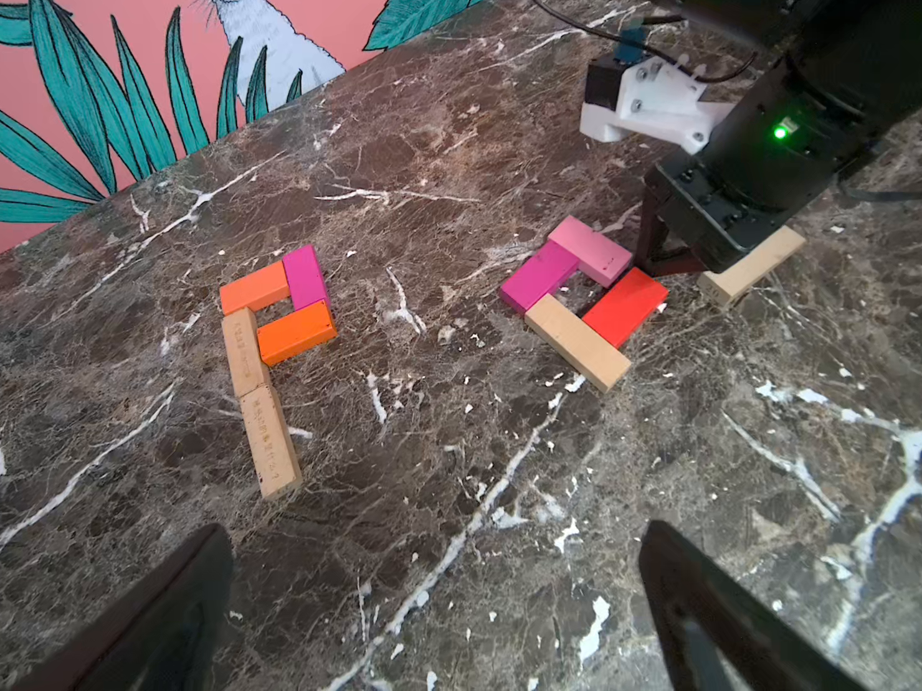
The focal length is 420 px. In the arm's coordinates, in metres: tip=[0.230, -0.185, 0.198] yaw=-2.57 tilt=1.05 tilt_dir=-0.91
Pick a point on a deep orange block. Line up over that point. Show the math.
Deep orange block: pixel (635, 297)
Where the gripper would land: (477, 576)
Gap right in the image ≈ 0.125 m
Gap up in the image ≈ 0.162 m
Image right, in the arm's axes = (cos(yaw), sin(yaw)) = (cos(-2.57), sin(-2.57)) = (-0.841, -0.541)
Image up, in the arm's axes = (-sin(yaw), cos(yaw)) = (0.541, -0.841)
Move = gap right * image right + gap up * image up = 0.125 * (-0.841, -0.541) + 0.162 * (0.541, -0.841) = (-0.017, -0.204) m
Goal = tip + move = (0.230, -0.185) + (-0.017, -0.204) = (0.213, -0.389) m
Length of the move = sqrt((-0.017)^2 + (-0.204)^2) = 0.205 m
Lined up before moving (within 0.02 m)? 0.205 >= 0.02, so no
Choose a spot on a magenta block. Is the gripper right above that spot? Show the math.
Magenta block: pixel (547, 269)
Where the gripper would land: (477, 576)
Gap right in the image ≈ 0.068 m
Gap up in the image ≈ 0.193 m
Image right, in the arm's axes = (cos(yaw), sin(yaw)) = (cos(-2.57), sin(-2.57)) = (-0.841, -0.541)
Image up, in the arm's axes = (-sin(yaw), cos(yaw)) = (0.541, -0.841)
Move = gap right * image right + gap up * image up = 0.068 * (-0.841, -0.541) + 0.193 * (0.541, -0.841) = (0.047, -0.199) m
Goal = tip + move = (0.230, -0.185) + (0.047, -0.199) = (0.277, -0.384) m
Length of the move = sqrt(0.047^2 + (-0.199)^2) = 0.204 m
Lined up (within 0.02 m)? 0.204 >= 0.02, so no
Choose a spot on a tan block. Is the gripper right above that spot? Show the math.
Tan block: pixel (580, 344)
Where the gripper would land: (477, 576)
Gap right in the image ≈ 0.082 m
Gap up in the image ≈ 0.131 m
Image right, in the arm's axes = (cos(yaw), sin(yaw)) = (cos(-2.57), sin(-2.57)) = (-0.841, -0.541)
Image up, in the arm's axes = (-sin(yaw), cos(yaw)) = (0.541, -0.841)
Move = gap right * image right + gap up * image up = 0.082 * (-0.841, -0.541) + 0.131 * (0.541, -0.841) = (0.002, -0.155) m
Goal = tip + move = (0.230, -0.185) + (0.002, -0.155) = (0.232, -0.340) m
Length of the move = sqrt(0.002^2 + (-0.155)^2) = 0.155 m
Lined up (within 0.02 m)? 0.155 >= 0.02, so no
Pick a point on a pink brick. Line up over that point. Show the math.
Pink brick: pixel (605, 259)
Where the gripper would land: (477, 576)
Gap right in the image ≈ 0.113 m
Gap up in the image ≈ 0.196 m
Image right, in the arm's axes = (cos(yaw), sin(yaw)) = (cos(-2.57), sin(-2.57)) = (-0.841, -0.541)
Image up, in the arm's axes = (-sin(yaw), cos(yaw)) = (0.541, -0.841)
Move = gap right * image right + gap up * image up = 0.113 * (-0.841, -0.541) + 0.196 * (0.541, -0.841) = (0.011, -0.226) m
Goal = tip + move = (0.230, -0.185) + (0.011, -0.226) = (0.241, -0.411) m
Length of the move = sqrt(0.011^2 + (-0.226)^2) = 0.226 m
Lined up before moving (within 0.02 m)? 0.226 >= 0.02, so no
